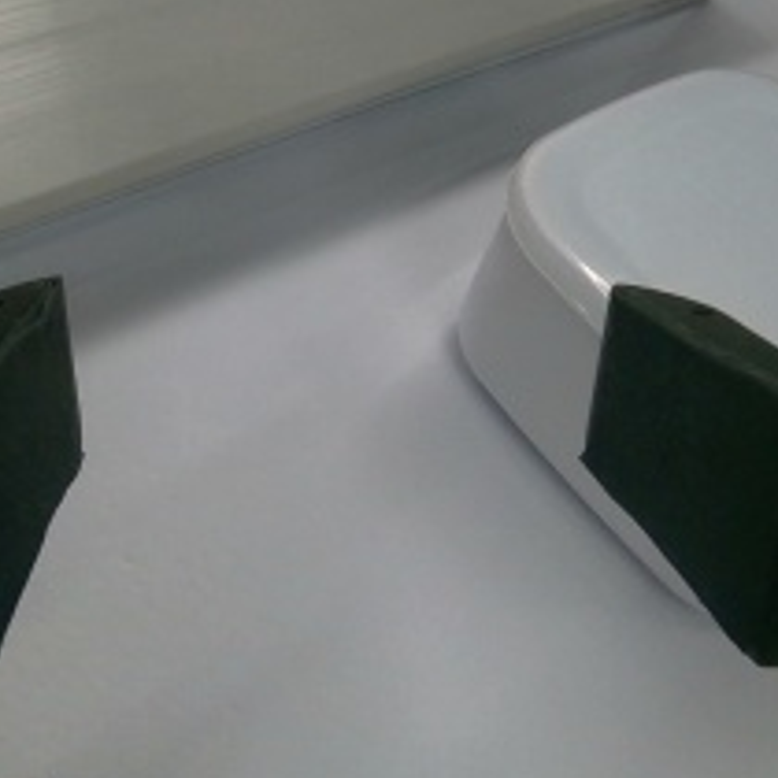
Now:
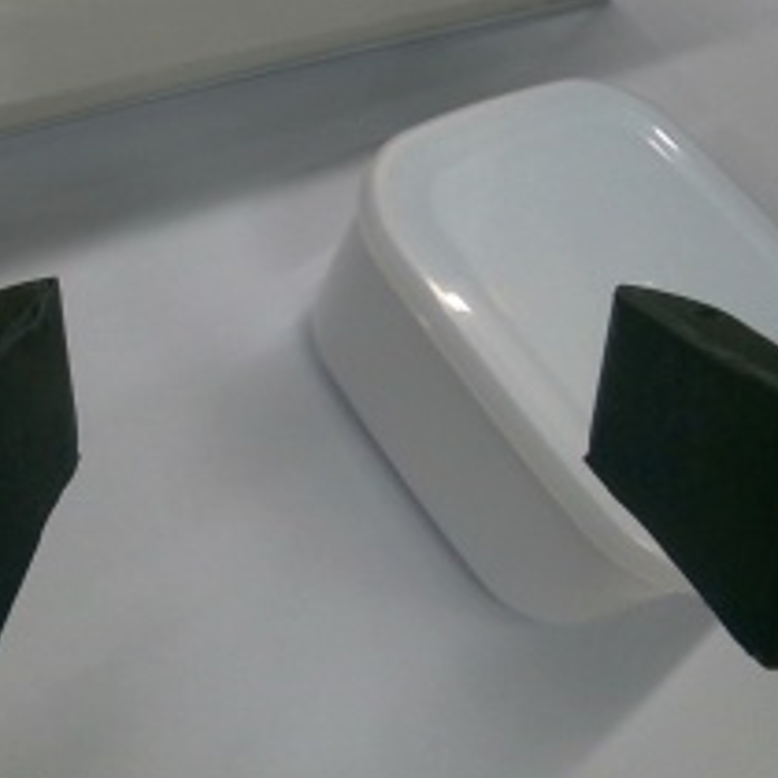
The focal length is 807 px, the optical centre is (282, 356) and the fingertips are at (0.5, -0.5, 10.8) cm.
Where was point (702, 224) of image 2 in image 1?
out of view
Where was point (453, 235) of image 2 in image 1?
[609, 231]
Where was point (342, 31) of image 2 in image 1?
[450, 54]
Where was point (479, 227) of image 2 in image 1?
[636, 221]
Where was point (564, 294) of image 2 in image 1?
[732, 282]
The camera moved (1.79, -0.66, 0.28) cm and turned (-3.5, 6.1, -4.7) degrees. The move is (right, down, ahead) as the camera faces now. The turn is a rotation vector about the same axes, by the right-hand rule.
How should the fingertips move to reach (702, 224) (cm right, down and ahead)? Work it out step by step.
In image 1: out of view, so can't triangulate
Estimated depth ≈ 21.4 cm
Right of the camera = (x - centre x) * depth / focal length = (702 - 282) * 21.4 / 807 = 11.1 cm
Down from the camera = (y - centre y) * depth / focal length = (224 - 356) * 21.4 / 807 = -3.5 cm
From the fingertips = (right, down, depth) - fingertips = (11.1, -3.5, 21.4) - (0.5, -0.5, 10.8) = (10.6, -3.0, 10.6) cm
If I closed now, would that point be between the fingertips? no
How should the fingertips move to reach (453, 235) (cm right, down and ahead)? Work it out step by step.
In image 1: (609, 231)
Lens distortion: small
Corrected for the turn = (609, 231) rotated by (3.5, -6.1, 4.7) degrees = (526, 209)
Parallax in x = 526 - 453 = 73 px
Pixels from centre = 526 - 282 = 244 px
Depth = (focal length * move right - pixels from centre * move ahead) / parallax = (807 * 1.79 - 244 * 0.28) / 73 = (1444.53 - 68.32) / 73 = 1376.21 / 73 = 18.9 cm
Right of the camera = (x - centre x) * depth / focal length = (453 - 282) * 18.9 / 807 = 4.0 cm
Down from the camera = (y - centre y) * depth / focal length = (235 - 356) * 18.9 / 807 = -2.8 cm
From the fingertips = (right, down, depth) - fingertips = (4.0, -2.8, 18.9) - (0.5, -0.5, 10.8) = (3.5, -2.3, 8.1) cm
If I closed now, would that point be between the fingertips? no
